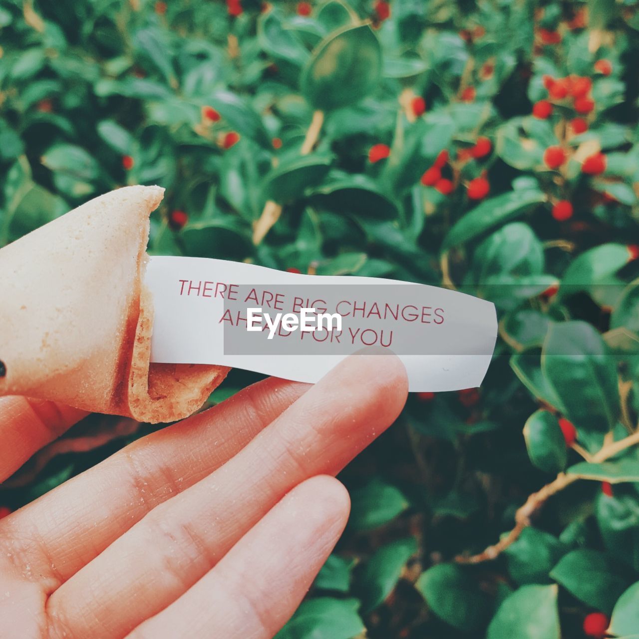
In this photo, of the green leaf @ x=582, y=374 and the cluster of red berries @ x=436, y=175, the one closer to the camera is the green leaf.
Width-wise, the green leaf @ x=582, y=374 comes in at 2 centimeters.
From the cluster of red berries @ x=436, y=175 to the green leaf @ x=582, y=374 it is 9 centimeters.
